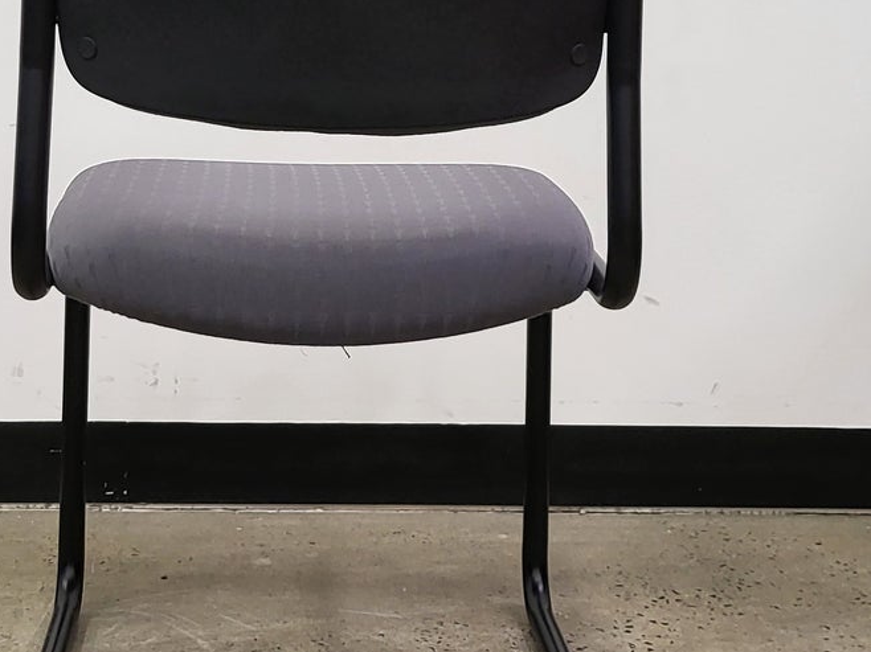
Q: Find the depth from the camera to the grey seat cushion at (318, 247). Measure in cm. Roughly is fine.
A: The depth is 144 centimeters.
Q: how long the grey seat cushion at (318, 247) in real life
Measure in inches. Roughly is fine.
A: 17 inches end to end.
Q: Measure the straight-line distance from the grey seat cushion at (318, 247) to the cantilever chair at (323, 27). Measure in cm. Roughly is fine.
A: Straight line: 19 centimeters.
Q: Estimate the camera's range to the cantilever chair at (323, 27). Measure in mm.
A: Its depth is about 1357 millimeters.
